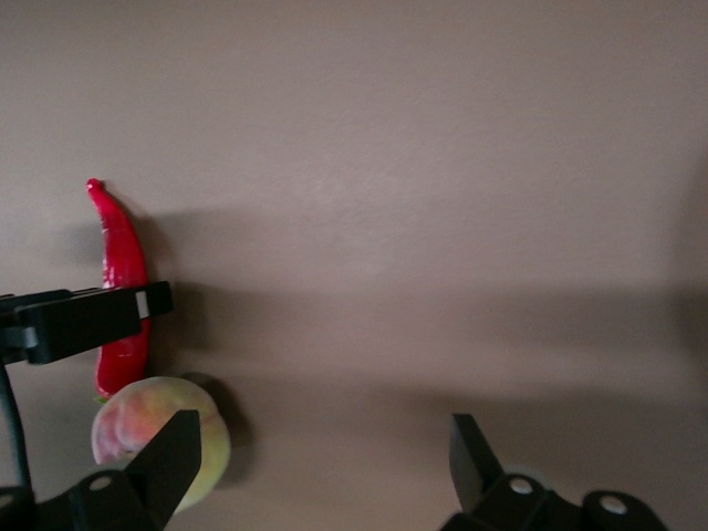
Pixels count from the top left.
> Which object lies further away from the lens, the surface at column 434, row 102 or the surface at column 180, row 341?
the surface at column 180, row 341
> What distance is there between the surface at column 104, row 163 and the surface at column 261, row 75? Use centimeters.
around 14.5 cm
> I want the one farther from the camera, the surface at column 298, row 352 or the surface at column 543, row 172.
the surface at column 298, row 352
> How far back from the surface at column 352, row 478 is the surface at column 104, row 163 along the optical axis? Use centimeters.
around 5.0 cm
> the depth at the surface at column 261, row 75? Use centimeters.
around 27.9 cm
